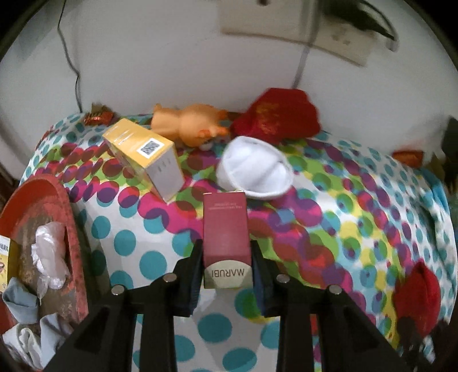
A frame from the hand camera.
In this image, is the dark red box at pixel (226, 229) narrower than 0.5 in? Yes or no?
=> No
Is the dark red box at pixel (226, 229) nearer the camera than the orange toy, or is it the reverse?
=> The dark red box
The yellow box at pixel (143, 154) is how far from the rolled white sock at pixel (255, 169)? In inches, please.
=> 3.2 in
The dark red box at pixel (226, 229) from the red pouch at pixel (278, 117), distance? In inches, please.
=> 4.6 in
